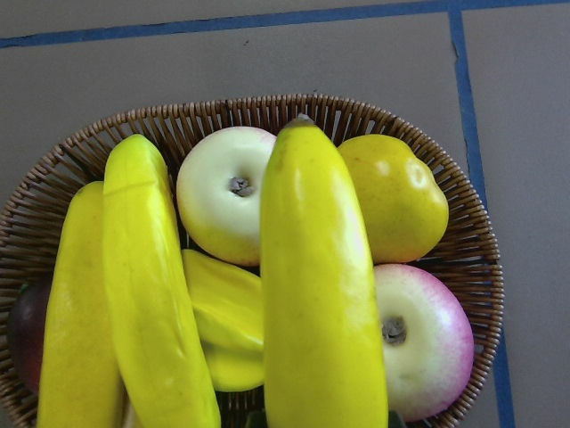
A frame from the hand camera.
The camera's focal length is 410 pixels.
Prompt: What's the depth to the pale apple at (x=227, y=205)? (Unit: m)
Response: Roughly 0.214m.

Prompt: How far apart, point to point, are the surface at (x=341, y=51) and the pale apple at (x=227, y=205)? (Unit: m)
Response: Roughly 0.168m.

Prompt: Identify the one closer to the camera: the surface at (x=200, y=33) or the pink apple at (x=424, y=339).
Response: The pink apple at (x=424, y=339).

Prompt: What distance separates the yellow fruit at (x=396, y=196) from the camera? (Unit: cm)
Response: Roughly 21.0cm.

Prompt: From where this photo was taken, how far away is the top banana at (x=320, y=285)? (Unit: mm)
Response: Roughly 109mm.

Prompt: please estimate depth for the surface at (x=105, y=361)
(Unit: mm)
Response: Roughly 196mm.

